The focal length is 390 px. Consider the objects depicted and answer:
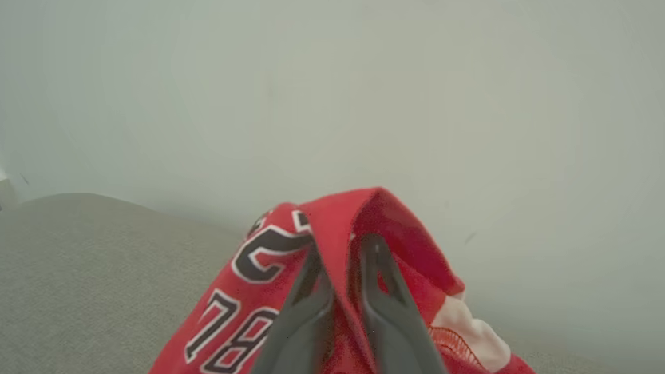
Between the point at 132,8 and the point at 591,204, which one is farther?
the point at 132,8

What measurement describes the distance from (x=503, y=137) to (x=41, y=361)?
43.9cm

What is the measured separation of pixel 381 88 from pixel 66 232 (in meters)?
0.43

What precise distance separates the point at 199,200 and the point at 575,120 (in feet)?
1.79

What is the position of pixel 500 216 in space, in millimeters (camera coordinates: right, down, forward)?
(180, 30, 403)

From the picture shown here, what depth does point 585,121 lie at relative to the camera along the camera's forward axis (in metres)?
0.34

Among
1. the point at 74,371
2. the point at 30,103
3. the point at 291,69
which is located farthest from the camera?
the point at 30,103

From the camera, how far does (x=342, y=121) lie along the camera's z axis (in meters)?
0.47

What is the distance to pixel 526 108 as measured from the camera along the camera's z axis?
0.36m

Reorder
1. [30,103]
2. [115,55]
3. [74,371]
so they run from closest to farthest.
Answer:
[74,371]
[115,55]
[30,103]

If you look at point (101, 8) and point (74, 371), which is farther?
point (101, 8)

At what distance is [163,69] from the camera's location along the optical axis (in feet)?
1.94

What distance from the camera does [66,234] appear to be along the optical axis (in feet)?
1.64

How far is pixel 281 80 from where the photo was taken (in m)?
0.49

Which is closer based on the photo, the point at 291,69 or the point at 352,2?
the point at 352,2

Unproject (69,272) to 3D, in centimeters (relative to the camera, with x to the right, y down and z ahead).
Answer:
(-27.0, 8.9, 40.9)

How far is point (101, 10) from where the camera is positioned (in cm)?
61.8

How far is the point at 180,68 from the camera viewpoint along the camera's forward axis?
0.57 meters

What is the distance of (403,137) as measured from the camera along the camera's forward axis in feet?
1.42

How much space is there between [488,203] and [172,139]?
0.48 m

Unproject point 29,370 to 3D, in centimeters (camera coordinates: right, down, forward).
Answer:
(-22.7, 13.7, 28.7)

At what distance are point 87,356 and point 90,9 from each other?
1.775ft

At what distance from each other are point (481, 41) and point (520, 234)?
19.7 centimetres
